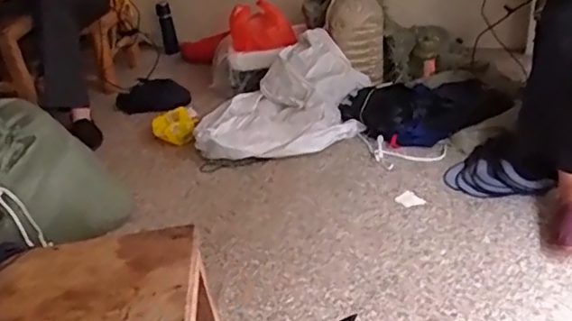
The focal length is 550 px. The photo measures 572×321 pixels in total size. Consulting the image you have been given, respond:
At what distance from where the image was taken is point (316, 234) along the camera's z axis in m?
1.297

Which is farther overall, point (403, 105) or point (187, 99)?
point (187, 99)

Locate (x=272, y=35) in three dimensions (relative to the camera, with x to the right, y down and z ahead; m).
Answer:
(-0.051, -0.459, 2.014)

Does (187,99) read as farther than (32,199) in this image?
Yes

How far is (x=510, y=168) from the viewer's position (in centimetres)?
134.5

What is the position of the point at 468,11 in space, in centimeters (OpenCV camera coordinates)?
(83.0, -67.8, 249.1)

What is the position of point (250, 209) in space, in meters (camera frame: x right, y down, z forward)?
(-0.092, 0.126, 1.410)

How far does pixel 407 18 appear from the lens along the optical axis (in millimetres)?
2565

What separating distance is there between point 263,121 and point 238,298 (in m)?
0.630

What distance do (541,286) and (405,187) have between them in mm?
427

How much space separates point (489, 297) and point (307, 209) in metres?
0.481

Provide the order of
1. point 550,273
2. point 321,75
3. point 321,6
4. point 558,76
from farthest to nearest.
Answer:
point 321,6 > point 321,75 > point 558,76 > point 550,273

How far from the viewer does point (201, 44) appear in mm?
2145

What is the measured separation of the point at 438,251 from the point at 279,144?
23.12 inches

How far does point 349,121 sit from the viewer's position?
5.500ft

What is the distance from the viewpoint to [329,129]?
5.372ft

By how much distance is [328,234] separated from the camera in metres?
1.295

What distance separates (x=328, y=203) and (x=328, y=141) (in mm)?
278

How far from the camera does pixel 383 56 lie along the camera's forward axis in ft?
6.181

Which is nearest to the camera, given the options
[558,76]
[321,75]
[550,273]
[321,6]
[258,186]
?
[550,273]

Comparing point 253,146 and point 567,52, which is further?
point 253,146

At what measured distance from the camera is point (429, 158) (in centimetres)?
154.3

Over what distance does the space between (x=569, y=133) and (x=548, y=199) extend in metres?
0.162
